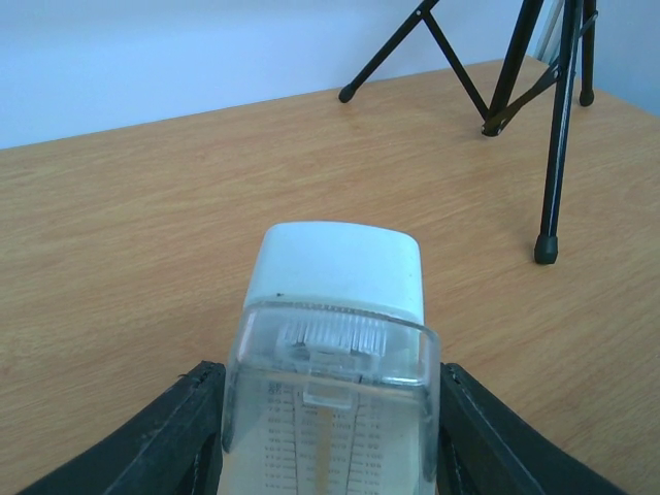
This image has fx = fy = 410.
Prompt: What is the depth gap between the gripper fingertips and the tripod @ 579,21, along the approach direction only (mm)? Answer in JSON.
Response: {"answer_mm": 309}

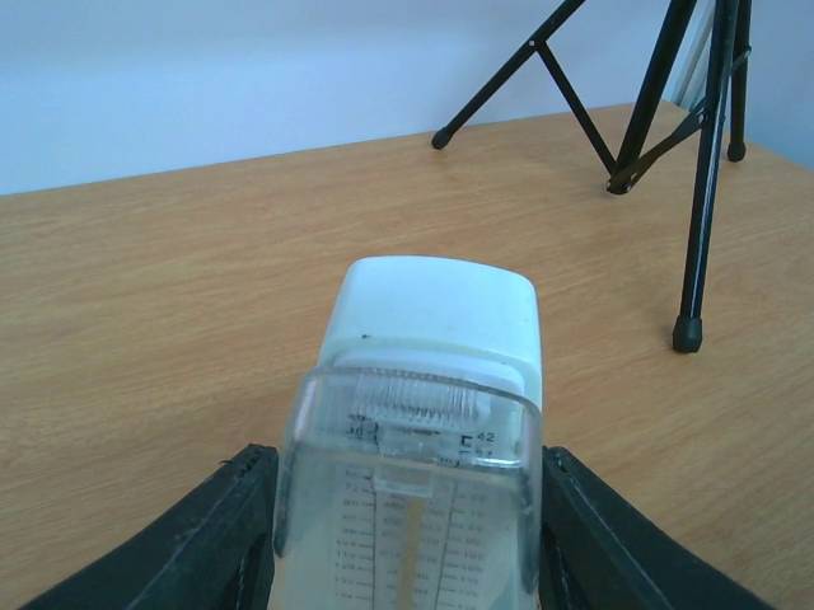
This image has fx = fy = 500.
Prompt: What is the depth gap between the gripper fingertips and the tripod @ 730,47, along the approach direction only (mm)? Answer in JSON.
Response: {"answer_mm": 306}

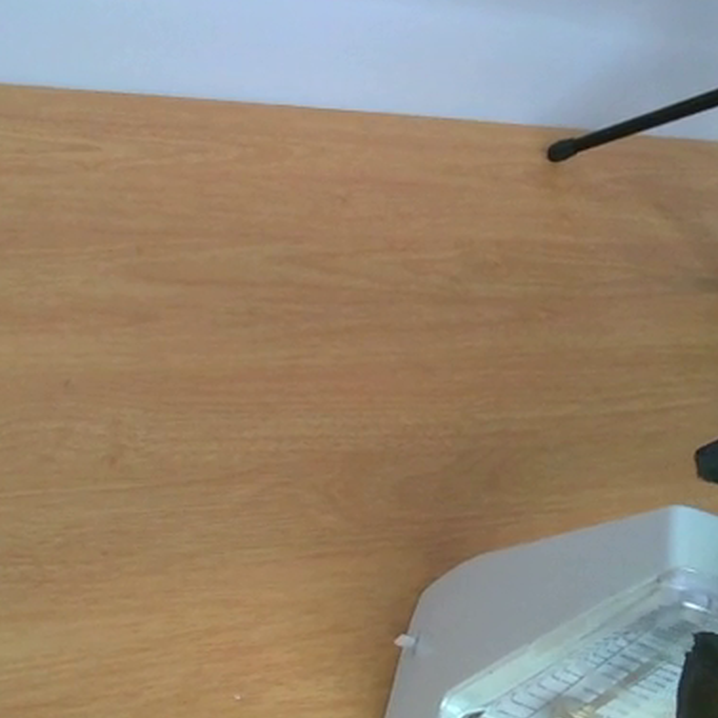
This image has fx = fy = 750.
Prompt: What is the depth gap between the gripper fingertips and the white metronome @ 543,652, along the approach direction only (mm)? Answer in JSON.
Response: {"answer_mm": 138}

